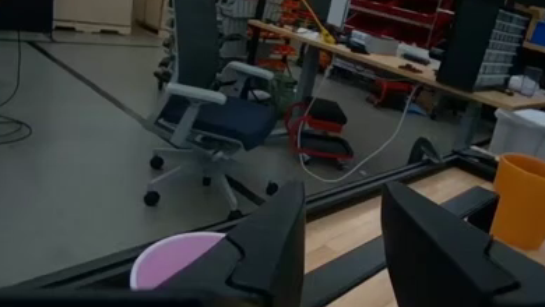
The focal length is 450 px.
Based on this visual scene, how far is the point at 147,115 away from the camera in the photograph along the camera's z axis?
3.044m

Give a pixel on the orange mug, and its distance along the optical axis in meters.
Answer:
[537,198], 0.518 meters

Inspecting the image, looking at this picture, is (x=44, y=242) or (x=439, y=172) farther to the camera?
(x=44, y=242)

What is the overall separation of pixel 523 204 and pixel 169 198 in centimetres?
178.1

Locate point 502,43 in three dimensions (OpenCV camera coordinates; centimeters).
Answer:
(98.1, -46.6, 183.1)

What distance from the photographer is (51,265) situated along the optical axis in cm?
160.1

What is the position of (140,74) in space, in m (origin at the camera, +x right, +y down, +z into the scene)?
(-1.105, -0.670, 3.873)

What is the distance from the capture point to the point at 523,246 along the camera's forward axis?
0.544 meters

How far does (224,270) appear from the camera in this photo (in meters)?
0.065

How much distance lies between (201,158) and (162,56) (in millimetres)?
2771

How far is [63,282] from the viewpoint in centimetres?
33.9

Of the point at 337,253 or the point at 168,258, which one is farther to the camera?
the point at 337,253

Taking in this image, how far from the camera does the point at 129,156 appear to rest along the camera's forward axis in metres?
2.447

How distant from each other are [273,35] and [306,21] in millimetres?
342

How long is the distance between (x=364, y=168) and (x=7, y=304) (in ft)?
9.063

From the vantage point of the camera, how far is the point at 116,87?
3.447 metres

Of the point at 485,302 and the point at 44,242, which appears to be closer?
the point at 485,302

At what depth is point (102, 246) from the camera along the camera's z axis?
173.5cm
